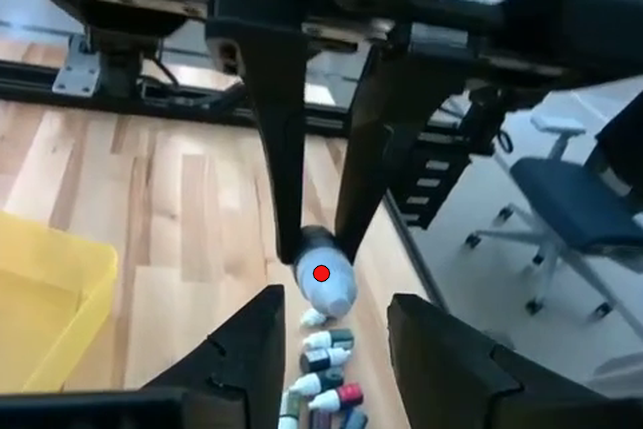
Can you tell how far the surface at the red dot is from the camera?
~130 millimeters
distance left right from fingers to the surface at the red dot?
left by 5 millimeters
